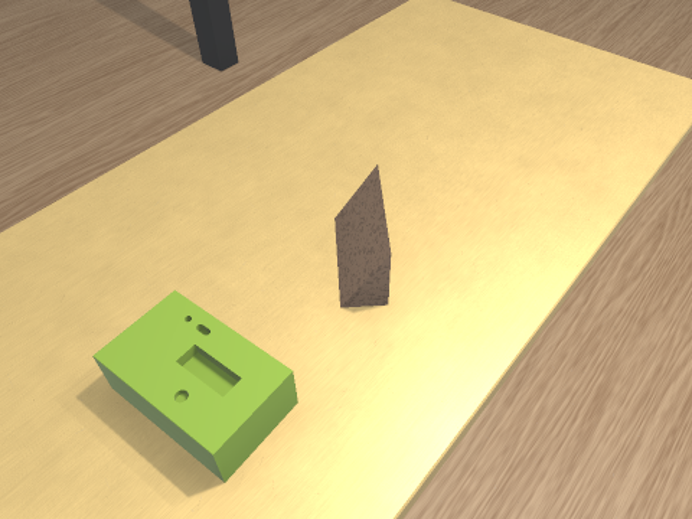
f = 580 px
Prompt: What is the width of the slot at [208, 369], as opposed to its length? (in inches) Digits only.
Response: 0.9

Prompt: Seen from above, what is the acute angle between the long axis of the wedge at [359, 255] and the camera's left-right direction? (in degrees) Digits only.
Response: 87

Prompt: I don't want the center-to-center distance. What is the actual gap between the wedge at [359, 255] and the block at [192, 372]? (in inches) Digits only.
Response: 4.4

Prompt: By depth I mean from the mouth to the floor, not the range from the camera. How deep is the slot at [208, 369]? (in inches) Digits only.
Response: 0.5

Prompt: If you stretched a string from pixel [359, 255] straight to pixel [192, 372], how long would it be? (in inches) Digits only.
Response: 8.3

